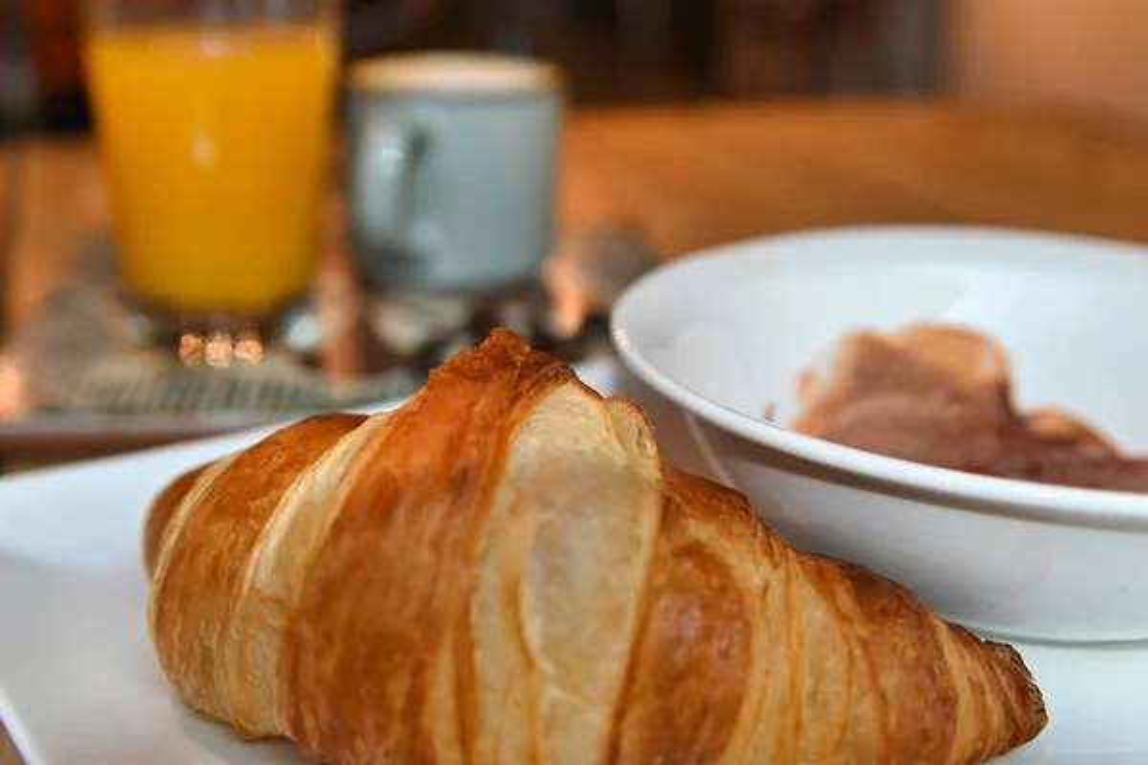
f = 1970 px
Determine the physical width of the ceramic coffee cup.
8.3 cm.

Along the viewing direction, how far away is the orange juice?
66.0 cm.

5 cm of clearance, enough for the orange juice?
No.

